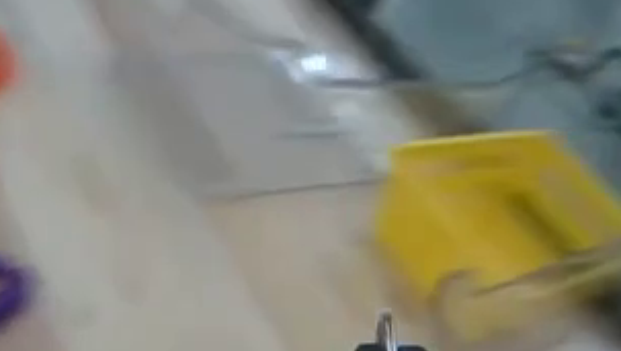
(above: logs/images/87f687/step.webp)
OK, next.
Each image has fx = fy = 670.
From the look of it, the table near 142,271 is 311 mm from the camera.
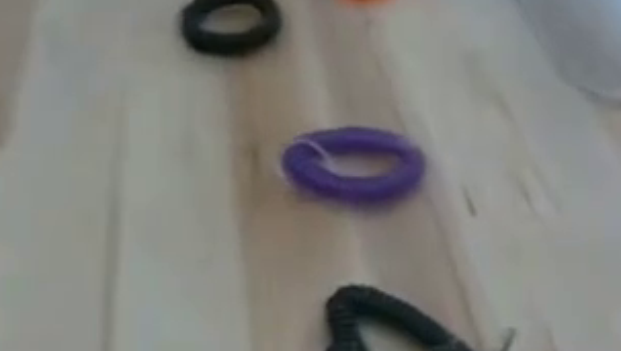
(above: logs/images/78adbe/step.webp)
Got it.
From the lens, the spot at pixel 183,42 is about 327 mm away.
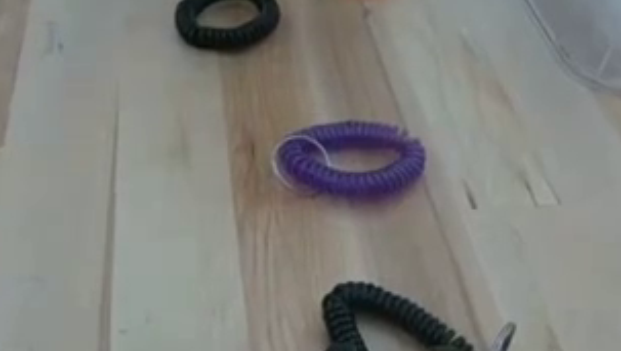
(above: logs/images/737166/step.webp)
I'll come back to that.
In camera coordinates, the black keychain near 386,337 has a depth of 216 mm.
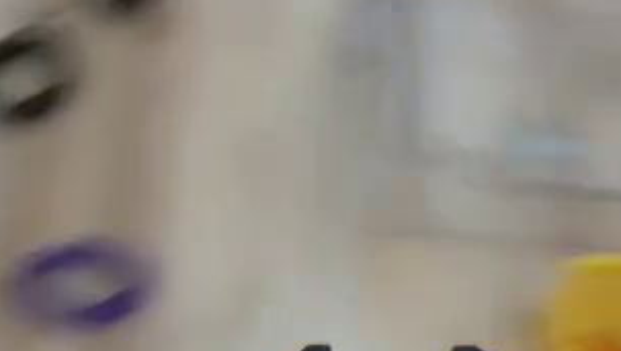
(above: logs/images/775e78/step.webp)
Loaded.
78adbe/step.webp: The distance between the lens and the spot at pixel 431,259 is 245 mm.
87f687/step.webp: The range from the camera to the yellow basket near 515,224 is 445 mm.
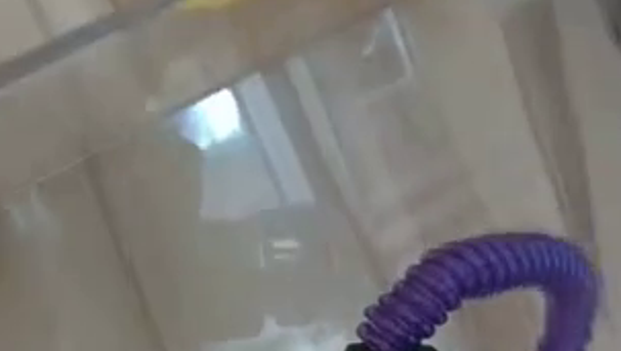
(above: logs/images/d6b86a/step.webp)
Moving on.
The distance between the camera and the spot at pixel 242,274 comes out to 177 mm.
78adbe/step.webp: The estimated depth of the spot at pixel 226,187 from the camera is 262 mm.
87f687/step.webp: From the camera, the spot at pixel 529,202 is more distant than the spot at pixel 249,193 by 71 mm.
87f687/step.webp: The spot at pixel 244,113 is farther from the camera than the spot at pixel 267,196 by 58 mm.
